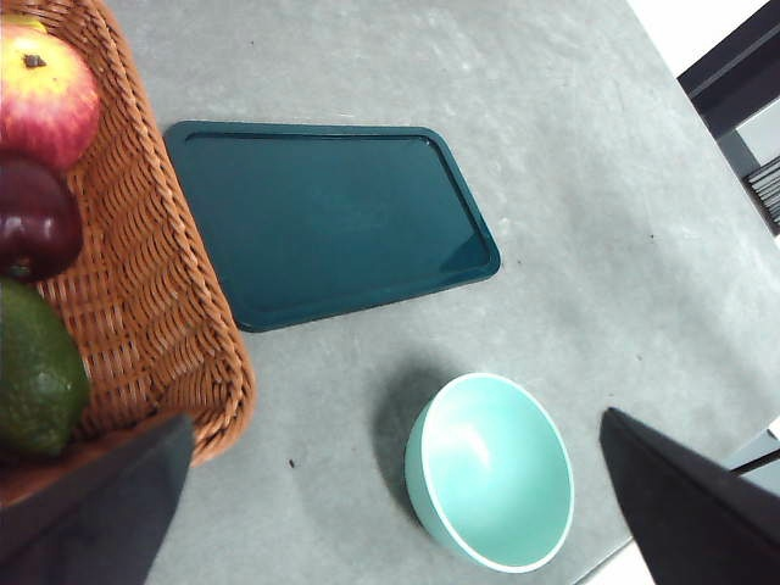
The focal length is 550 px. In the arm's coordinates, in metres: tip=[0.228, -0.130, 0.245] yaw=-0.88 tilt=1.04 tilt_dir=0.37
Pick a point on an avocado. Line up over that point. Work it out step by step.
Avocado: pixel (44, 384)
Going straight down, the gripper lands at: (196, 567)
Offset right in the image ≈ -0.087 m
Offset up in the image ≈ 0.059 m
Image right, in the arm's axes = (cos(yaw), sin(yaw)) = (cos(-0.88), sin(-0.88)) = (0.637, -0.771)
Image up, in the arm's axes = (-sin(yaw), cos(yaw)) = (0.771, 0.637)
Move = offset right × image right + offset up × image up = -0.087 × (0.637, -0.771) + 0.059 × (0.771, 0.637) = (-0.010, 0.105) m
New position = tip + move = (0.228, -0.130) + (-0.010, 0.105) = (0.218, -0.025) m
Length of the move = √((-0.010)² + 0.105²) = 0.105 m
Lined up to begin with (within 0.02 m)? 0.105 ≥ 0.02, so no
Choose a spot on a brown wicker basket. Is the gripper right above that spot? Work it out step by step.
Brown wicker basket: pixel (141, 305)
Going straight down, the gripper lands at: (196, 567)
Offset right in the image ≈ -0.061 m
Offset up in the image ≈ 0.123 m
Image right, in the arm's axes = (cos(yaw), sin(yaw)) = (cos(-0.88), sin(-0.88)) = (0.637, -0.771)
Image up, in the arm's axes = (-sin(yaw), cos(yaw)) = (0.771, 0.637)
Move = offset right × image right + offset up × image up = -0.061 × (0.637, -0.771) + 0.123 × (0.771, 0.637) = (0.056, 0.125) m
New position = tip + move = (0.228, -0.130) + (0.056, 0.125) = (0.284, -0.005) m
Length of the move = √(0.056² + 0.125²) = 0.137 m
Lined up (within 0.02 m)? 0.137 ≥ 0.02, so no
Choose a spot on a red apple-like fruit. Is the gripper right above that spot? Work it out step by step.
Red apple-like fruit: pixel (50, 102)
Going straight down, the gripper lands at: (196, 567)
Offset right in the image ≈ -0.127 m
Offset up in the image ≈ 0.189 m
Image right, in the arm's axes = (cos(yaw), sin(yaw)) = (cos(-0.88), sin(-0.88)) = (0.637, -0.771)
Image up, in the arm's axes = (-sin(yaw), cos(yaw)) = (0.771, 0.637)
Move = offset right × image right + offset up × image up = -0.127 × (0.637, -0.771) + 0.189 × (0.771, 0.637) = (0.065, 0.218) m
New position = tip + move = (0.228, -0.130) + (0.065, 0.218) = (0.293, 0.088) m
Length of the move = √(0.065² + 0.218²) = 0.227 m
Lined up (within 0.02 m)? 0.227 ≥ 0.02, so no
